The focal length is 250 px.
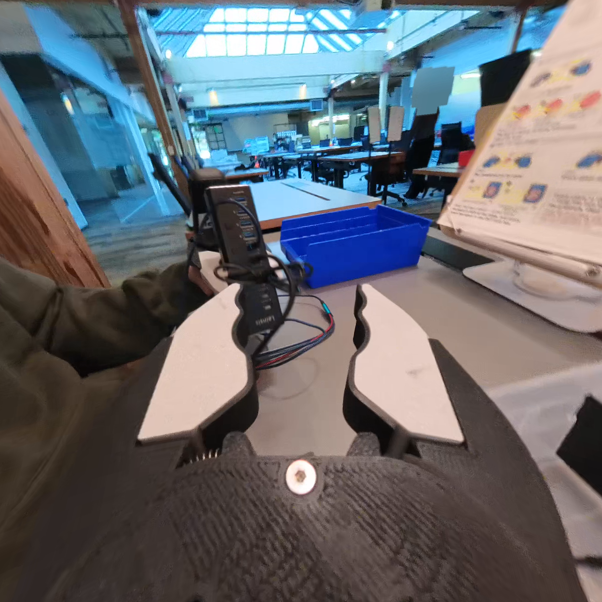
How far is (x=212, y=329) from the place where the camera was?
0.308 ft

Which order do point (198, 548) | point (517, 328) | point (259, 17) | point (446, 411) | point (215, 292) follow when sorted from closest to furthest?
point (198, 548) → point (446, 411) → point (215, 292) → point (517, 328) → point (259, 17)

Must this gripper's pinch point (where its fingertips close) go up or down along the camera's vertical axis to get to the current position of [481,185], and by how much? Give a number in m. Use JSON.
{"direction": "up", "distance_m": 0.196}

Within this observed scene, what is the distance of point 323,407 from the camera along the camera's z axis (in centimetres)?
29.6

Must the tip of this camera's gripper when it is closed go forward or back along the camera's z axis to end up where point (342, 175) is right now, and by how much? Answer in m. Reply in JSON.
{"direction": "forward", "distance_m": 3.897}

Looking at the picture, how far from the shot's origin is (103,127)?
4797 mm

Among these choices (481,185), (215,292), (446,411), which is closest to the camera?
(446,411)

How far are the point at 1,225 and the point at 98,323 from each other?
0.58m

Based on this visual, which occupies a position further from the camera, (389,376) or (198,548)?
(389,376)

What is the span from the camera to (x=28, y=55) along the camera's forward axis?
3.63m

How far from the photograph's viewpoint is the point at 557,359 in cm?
32.6

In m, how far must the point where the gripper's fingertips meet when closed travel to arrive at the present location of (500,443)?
0.11

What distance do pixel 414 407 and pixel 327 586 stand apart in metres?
0.04

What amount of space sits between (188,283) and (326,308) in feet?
0.74

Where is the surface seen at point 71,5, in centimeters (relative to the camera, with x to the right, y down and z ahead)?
(-343.5, -441.5, 377.7)

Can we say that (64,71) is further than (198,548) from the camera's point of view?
Yes

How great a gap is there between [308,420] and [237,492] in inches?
10.09

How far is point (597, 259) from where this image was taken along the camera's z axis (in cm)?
30.6

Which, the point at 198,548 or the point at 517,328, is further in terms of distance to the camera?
the point at 517,328

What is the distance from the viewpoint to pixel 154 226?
4.28 metres

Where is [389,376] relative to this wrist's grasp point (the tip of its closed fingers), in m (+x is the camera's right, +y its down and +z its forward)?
(0.027, 0.031, -0.068)

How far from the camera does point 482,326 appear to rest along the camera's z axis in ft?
1.29

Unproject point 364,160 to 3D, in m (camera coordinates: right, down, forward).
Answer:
(0.803, -1.774, 3.194)

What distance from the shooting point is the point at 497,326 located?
38.8cm

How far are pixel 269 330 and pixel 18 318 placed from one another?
0.34m

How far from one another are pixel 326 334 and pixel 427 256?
403 mm

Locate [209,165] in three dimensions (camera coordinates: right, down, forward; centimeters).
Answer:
(-176.3, -261.3, 485.6)
